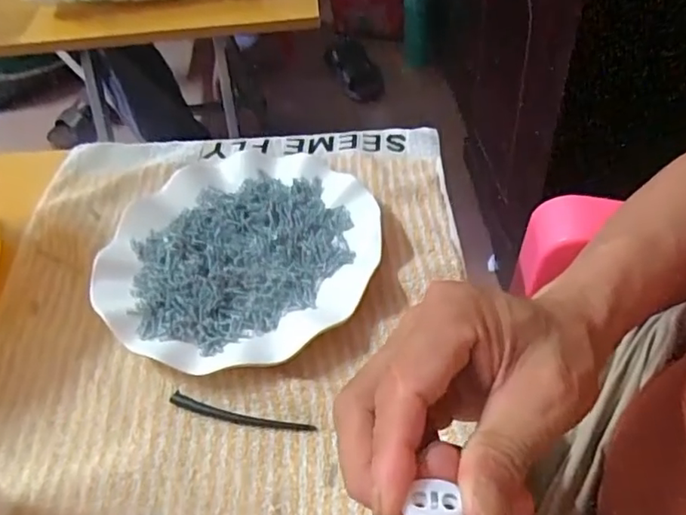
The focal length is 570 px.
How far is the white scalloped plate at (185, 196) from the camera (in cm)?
39.5
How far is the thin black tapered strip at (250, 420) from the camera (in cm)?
32.7
